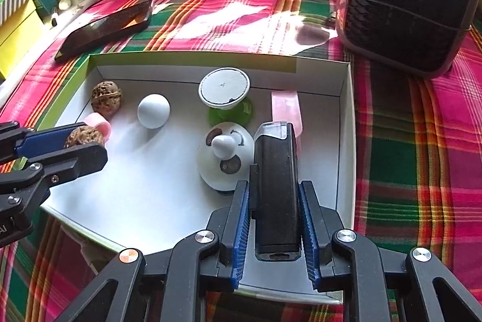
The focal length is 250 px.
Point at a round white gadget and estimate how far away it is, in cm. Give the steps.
Position in the image: (224, 88)
Edge pixels: (198, 88), (249, 88)
Apparent size = 249 - 198 = 51 px
Real size ≈ 3.4 cm
Depth = focal length × real size / apparent size = 250 × 3.4 / 51 = 16.7 cm
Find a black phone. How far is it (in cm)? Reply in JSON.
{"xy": [131, 20], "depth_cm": 27.0}
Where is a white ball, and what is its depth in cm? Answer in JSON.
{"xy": [154, 106], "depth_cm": 16.6}
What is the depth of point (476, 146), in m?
0.160
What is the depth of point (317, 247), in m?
0.074
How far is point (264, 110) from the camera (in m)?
0.185
